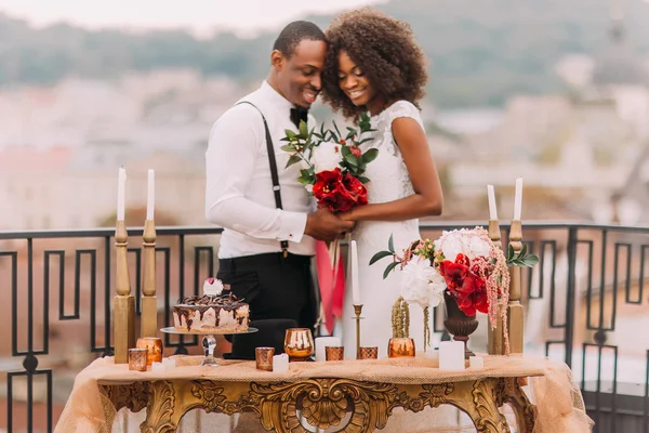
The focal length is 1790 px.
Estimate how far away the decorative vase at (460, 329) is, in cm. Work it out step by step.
Endpoints: (444, 291), (468, 358)
Real size ~ 20.0 cm
Size in pixels = sqrt((468 - 444)**2 + (358 - 291)**2) = 71 px
Distance = focal length * real size / size in pixels = 1790 * 20.0 / 71 = 504.2 cm
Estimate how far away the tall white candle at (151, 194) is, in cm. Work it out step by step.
Endpoints: (151, 169), (150, 220)
Real size ~ 14.8 cm
Size in pixels = sqrt((151 - 150)**2 + (220 - 169)**2) = 51 px
Distance = focal length * real size / size in pixels = 1790 * 14.8 / 51 = 519.5 cm
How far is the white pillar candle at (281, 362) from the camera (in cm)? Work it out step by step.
Endpoints: (281, 353), (281, 372)
Real size ~ 5.0 cm
Size in pixels = 372 - 353 = 19 px
Distance = focal length * real size / size in pixels = 1790 * 5.0 / 19 = 471.1 cm
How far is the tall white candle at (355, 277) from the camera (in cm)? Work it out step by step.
Endpoints: (352, 240), (357, 305)
Real size ~ 19.3 cm
Size in pixels = sqrt((357 - 352)**2 + (305 - 240)**2) = 65 px
Distance = focal length * real size / size in pixels = 1790 * 19.3 / 65 = 531.5 cm
